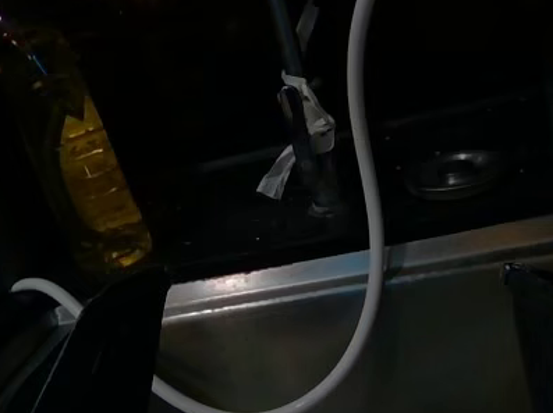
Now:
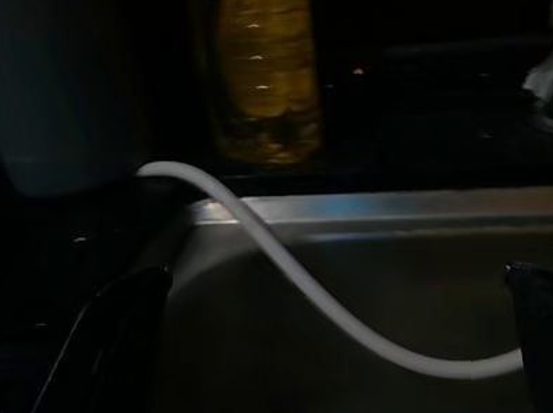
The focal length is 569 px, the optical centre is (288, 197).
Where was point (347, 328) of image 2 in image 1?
[165, 396]
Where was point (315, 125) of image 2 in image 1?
[146, 234]
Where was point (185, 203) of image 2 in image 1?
[45, 309]
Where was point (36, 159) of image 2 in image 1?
out of view
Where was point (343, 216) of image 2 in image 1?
hidden
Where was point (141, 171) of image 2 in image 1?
[13, 288]
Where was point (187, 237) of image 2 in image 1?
[47, 336]
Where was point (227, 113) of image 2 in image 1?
[78, 233]
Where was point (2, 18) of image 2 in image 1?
out of view
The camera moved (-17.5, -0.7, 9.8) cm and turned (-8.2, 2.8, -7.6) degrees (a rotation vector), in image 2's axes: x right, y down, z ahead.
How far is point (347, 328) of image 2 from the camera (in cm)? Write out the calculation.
In image 1: (165, 396)
Lens distortion: small
Corrected for the turn = (165, 396) rotated by (8.2, -2.8, 7.6) degrees = (121, 291)
Shift in x = 121 − 347 = -226 px
Pixels from centre = 121 − 288 = -167 px
Depth = (focal length × move right − pixels from centre × move ahead) / shift = (569 × (-17.5) − (-167) × 9.8) / (-226) = (-9957.5 − (-1636.6)) / (-226) = -8320.9 / (-226) = 36.8 cm
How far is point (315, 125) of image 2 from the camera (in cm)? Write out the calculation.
In image 1: (146, 234)
Lens distortion: small
Corrected for the turn = (146, 234) rotated by (8.2, -2.8, 7.6) degrees = (117, 131)
Shift in x = 117 − 315 = -198 px
Pixels from centre = 117 − 288 = -171 px
Depth = (focal length × move right − pixels from centre × move ahead) / shift = (569 × (-17.5) − (-171) × 9.8) / (-198) = (-9957.5 − (-1675.8)) / (-198) = -8281.7 / (-198) = 41.8 cm
